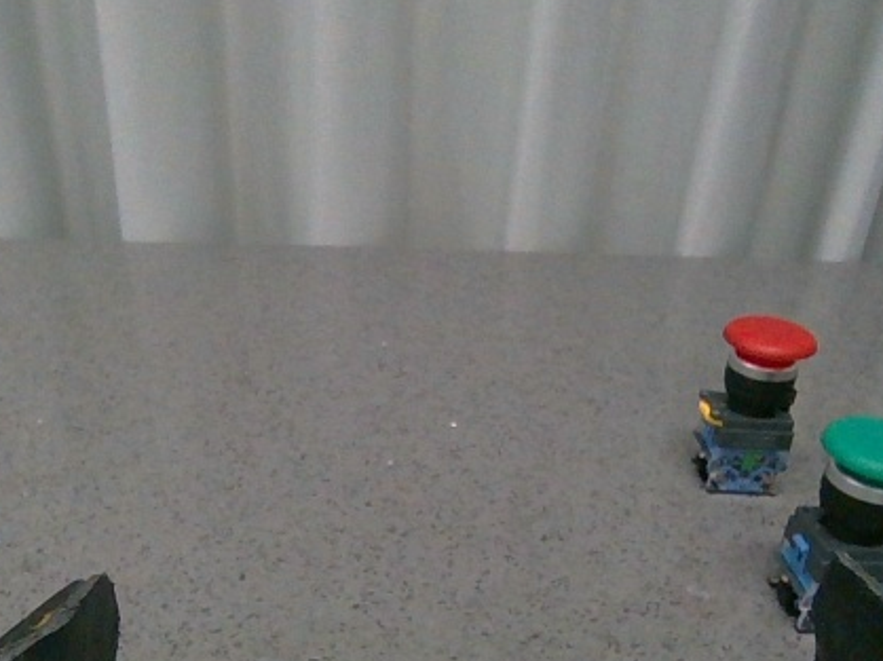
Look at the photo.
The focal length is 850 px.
The width across the red button at (x=769, y=343) works out to 3.5 cm.
Depth-wise, of the green button at (x=881, y=455) and the red button at (x=769, y=343), the nearer is the green button.
